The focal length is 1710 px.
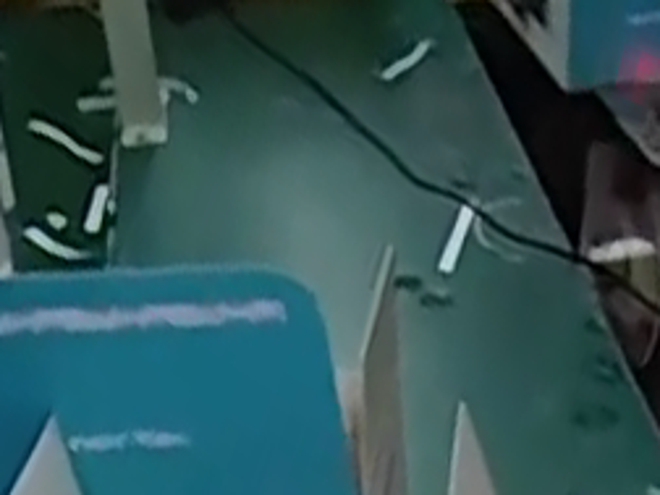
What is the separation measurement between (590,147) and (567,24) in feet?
0.358

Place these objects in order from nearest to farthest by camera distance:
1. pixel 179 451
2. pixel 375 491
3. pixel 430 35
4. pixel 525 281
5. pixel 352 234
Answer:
pixel 179 451, pixel 375 491, pixel 525 281, pixel 352 234, pixel 430 35

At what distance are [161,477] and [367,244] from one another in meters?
0.849

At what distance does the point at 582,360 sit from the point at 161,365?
584mm

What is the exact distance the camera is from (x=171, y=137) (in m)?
1.555

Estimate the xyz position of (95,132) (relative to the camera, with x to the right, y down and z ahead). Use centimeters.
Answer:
(-21.7, -10.7, 161.7)

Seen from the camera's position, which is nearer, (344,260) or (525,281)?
(525,281)

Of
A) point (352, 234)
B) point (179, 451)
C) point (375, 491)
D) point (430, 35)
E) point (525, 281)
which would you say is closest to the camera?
point (179, 451)

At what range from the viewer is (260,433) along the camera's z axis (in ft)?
1.936

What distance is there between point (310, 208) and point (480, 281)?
1.044 feet

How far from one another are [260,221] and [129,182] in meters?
0.141

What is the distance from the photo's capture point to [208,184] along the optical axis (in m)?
1.558

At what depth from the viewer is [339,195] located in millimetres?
1439

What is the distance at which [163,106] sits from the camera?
1.568 m

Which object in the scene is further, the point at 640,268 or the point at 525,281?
the point at 640,268

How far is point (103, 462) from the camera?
23.60 inches

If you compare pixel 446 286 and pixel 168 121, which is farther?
pixel 168 121

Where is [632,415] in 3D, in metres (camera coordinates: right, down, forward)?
(0.193, 0.107, 1.081)

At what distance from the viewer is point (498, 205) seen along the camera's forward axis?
129.0 centimetres

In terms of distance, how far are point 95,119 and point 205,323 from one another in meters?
1.110

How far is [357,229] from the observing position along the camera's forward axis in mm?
1442

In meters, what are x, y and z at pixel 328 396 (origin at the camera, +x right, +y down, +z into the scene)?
(0.000, 0.050, 0.572)

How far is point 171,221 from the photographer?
1.603m
